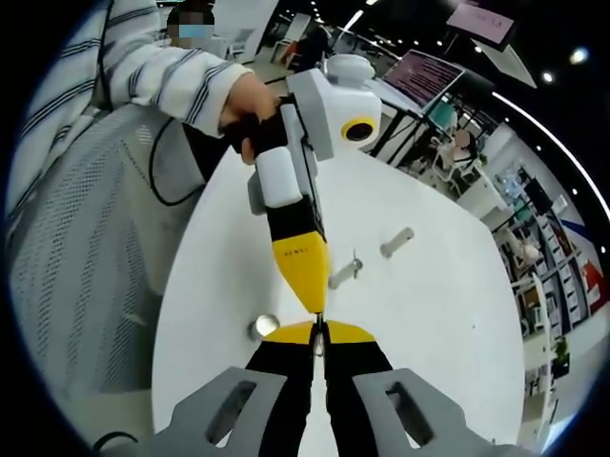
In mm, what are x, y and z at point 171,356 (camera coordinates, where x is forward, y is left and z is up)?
(137, 146, -126)

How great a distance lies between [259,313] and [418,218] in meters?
0.43

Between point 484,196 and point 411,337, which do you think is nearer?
point 411,337

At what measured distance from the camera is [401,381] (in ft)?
0.16

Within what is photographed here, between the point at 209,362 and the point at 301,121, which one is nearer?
the point at 301,121

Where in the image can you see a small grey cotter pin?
(319,344)

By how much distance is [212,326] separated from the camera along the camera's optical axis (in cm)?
17.7

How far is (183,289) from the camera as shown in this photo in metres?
0.18

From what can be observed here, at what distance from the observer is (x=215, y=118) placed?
0.15 m

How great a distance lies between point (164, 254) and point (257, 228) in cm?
13.7

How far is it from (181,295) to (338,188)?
32.4 centimetres

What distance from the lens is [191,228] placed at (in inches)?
8.90

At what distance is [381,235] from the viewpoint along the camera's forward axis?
14.18 inches

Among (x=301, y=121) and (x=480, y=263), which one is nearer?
(x=301, y=121)

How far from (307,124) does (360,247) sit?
0.23 metres

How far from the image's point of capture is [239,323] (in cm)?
19.1

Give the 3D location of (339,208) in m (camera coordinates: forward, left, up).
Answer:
(0.356, -0.044, 0.043)

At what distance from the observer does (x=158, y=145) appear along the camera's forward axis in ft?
0.55
